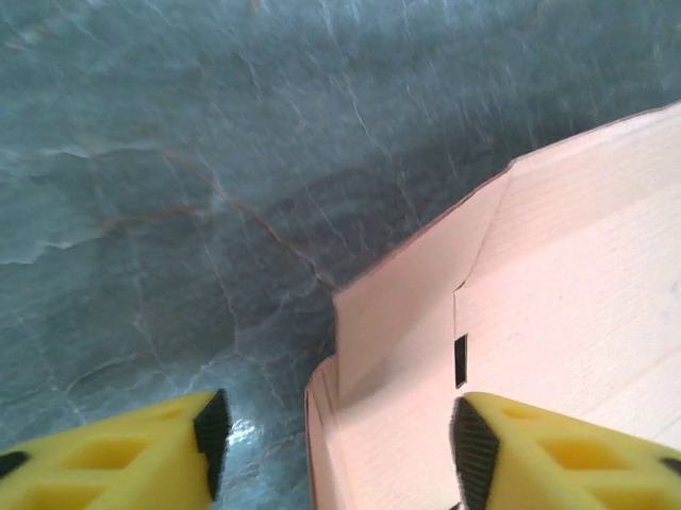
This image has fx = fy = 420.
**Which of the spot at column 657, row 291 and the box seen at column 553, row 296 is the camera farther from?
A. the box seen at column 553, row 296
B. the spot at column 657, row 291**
B

